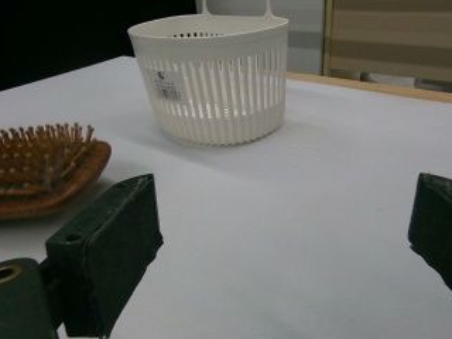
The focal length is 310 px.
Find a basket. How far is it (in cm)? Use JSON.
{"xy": [211, 58], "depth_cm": 24.4}
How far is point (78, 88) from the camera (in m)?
0.481
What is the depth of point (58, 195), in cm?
20.1
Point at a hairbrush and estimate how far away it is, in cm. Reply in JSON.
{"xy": [28, 167], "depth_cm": 20.7}
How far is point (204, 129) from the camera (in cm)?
28.4
